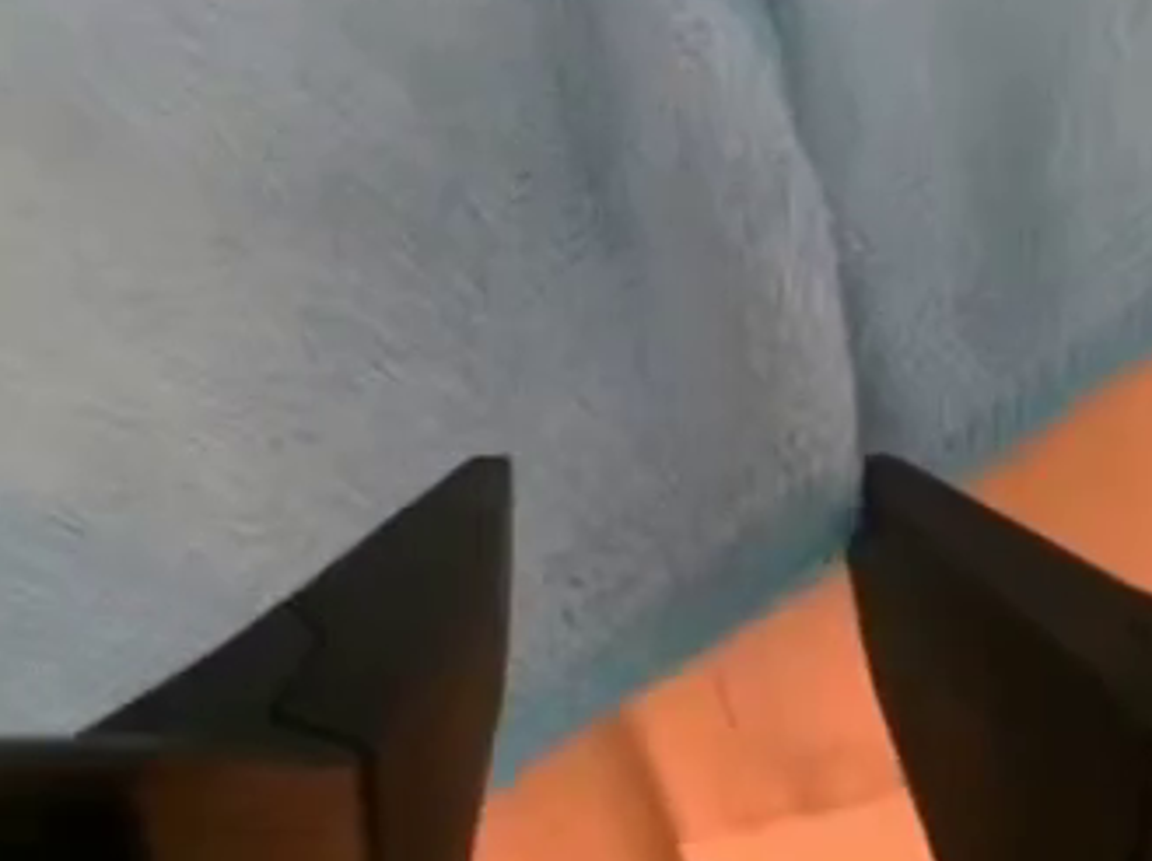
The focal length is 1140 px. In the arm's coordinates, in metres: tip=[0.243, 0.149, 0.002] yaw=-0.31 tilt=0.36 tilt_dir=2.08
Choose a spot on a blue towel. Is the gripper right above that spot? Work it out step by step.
Blue towel: pixel (229, 89)
Going straight down, the gripper lands at: (721, 462)
Gap right in the picture ≈ -0.058 m
Gap up in the picture ≈ 0.040 m
Picture right, in the arm's axes = (cos(yaw), sin(yaw)) = (cos(-0.31), sin(-0.31)) = (0.952, -0.305)
Picture up, in the arm's axes = (-sin(yaw), cos(yaw)) = (0.305, 0.952)
Move = gap right * picture right + gap up * picture up = -0.058 * (0.952, -0.305) + 0.040 * (0.305, 0.952) = (-0.043, 0.056) m
Goal = tip + move = (0.243, 0.149) + (-0.043, 0.056) = (0.200, 0.205) m
Distance to move = sqrt((-0.043)^2 + 0.056^2) = 0.071 m
Lined up (within 0.02 m)? 0.071 >= 0.02, so no
